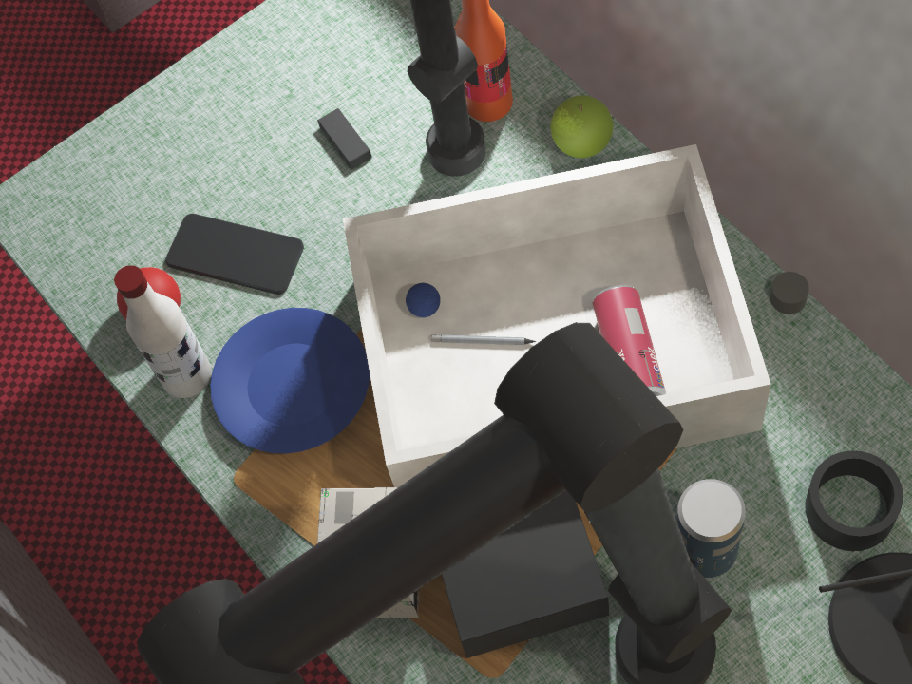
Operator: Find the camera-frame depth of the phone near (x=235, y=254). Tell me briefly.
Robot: Depth: 1.82 m.
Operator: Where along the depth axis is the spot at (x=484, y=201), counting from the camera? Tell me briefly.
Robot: Estimated at 1.69 m.
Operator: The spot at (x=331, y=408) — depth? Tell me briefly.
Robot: 1.72 m or so.
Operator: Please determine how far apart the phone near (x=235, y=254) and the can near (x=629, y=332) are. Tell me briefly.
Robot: Straight line: 0.49 m.
